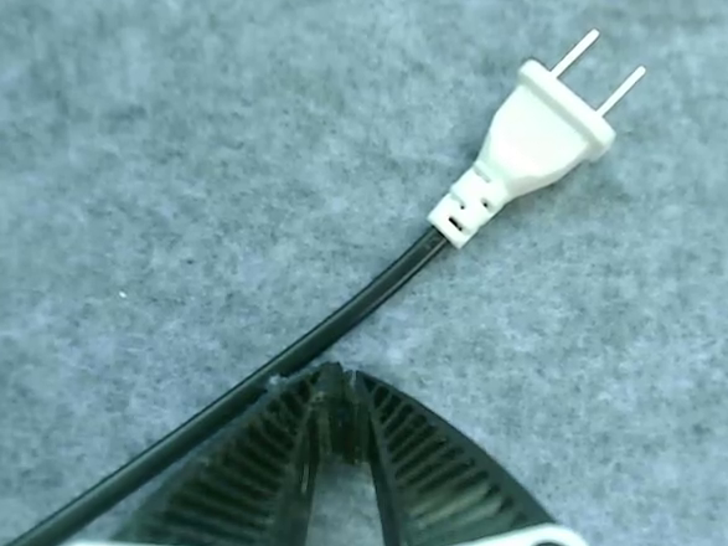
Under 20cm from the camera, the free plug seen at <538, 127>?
yes
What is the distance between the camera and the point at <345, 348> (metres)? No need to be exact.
Maybe 0.13m.
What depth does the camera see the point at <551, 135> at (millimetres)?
116mm.
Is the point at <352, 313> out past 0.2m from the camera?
no
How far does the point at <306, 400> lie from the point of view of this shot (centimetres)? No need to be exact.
About 11cm.
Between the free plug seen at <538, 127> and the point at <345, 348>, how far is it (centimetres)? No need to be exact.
The distance is about 6cm.
